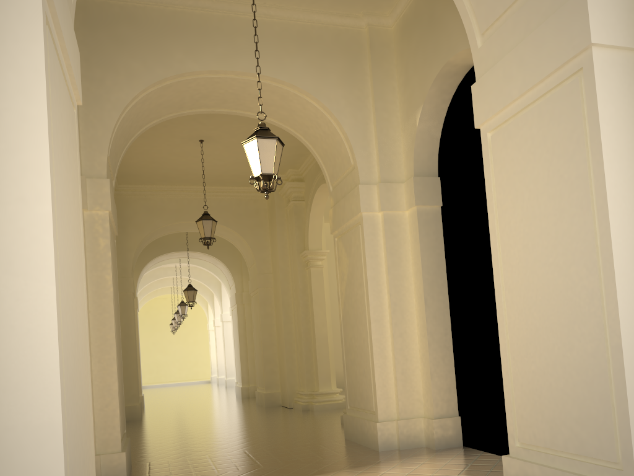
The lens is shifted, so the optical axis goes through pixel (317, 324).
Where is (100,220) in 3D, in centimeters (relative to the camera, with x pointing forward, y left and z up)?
(712, 284, 137)

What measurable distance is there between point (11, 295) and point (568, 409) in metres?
3.97

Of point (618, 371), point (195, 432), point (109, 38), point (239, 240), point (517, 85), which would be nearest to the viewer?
point (618, 371)

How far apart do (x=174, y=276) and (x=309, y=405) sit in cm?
1689

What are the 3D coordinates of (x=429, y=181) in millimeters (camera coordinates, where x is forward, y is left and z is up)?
(8066, -1672, 2130)

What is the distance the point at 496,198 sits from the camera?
5057 mm

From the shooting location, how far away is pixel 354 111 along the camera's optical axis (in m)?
8.29

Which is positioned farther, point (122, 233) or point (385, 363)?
point (122, 233)

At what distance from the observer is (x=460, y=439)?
792cm

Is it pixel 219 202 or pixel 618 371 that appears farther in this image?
pixel 219 202

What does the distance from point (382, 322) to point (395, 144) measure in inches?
109

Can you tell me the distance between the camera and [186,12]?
765cm

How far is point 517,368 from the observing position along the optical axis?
490 centimetres

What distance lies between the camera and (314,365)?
14.8 metres

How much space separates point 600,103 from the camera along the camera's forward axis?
12.8 feet

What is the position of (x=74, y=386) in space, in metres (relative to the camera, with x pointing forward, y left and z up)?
(3.23, 1.45, -0.37)

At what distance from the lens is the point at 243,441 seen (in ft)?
32.4

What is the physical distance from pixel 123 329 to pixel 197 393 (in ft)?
35.0

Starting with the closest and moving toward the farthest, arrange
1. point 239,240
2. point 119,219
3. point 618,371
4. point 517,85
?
point 618,371 < point 517,85 < point 119,219 < point 239,240

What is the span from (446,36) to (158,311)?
36.9m

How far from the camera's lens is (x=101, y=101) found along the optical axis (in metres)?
7.23

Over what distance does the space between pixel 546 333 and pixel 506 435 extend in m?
2.79

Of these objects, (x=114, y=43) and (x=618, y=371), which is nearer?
(x=618, y=371)
